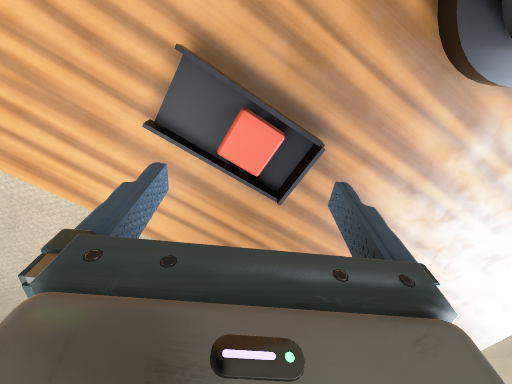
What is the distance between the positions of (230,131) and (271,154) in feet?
0.181

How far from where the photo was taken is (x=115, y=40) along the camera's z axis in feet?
0.869

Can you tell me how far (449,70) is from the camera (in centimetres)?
27.9

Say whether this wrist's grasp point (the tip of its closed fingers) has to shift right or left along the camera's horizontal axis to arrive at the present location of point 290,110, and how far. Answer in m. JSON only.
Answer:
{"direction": "right", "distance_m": 0.046}

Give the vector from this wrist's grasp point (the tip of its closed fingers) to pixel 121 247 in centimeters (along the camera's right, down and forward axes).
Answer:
(-3.7, 2.1, -9.3)

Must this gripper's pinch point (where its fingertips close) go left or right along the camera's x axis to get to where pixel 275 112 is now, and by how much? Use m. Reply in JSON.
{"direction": "right", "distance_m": 0.025}

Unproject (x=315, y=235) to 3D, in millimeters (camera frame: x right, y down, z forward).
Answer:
(97, 71, 394)

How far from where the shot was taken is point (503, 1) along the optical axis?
217mm

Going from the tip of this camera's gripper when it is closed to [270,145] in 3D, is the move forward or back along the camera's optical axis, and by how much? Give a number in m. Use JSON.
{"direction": "forward", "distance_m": 0.120}

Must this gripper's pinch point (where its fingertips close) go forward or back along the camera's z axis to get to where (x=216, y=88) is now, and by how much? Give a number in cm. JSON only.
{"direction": "forward", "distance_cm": 11.1}

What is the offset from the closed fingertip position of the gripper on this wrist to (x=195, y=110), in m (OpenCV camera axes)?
(-0.069, -0.092, 0.122)

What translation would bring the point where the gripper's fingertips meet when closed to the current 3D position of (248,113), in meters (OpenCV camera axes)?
(-0.005, -0.083, 0.104)

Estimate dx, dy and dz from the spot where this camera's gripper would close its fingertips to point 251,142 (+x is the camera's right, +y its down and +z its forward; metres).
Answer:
(-0.002, -0.053, 0.118)

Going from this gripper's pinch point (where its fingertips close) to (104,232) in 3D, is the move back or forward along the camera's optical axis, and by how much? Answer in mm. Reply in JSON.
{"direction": "back", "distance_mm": 69}

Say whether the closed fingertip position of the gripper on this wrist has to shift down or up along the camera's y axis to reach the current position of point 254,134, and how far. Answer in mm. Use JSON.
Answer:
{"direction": "up", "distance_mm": 62}

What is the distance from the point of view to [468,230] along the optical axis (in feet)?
1.278

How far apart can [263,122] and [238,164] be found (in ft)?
0.192

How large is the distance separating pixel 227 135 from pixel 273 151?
0.057m

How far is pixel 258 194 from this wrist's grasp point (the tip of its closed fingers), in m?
0.194

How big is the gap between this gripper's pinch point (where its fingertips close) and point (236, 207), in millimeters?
208
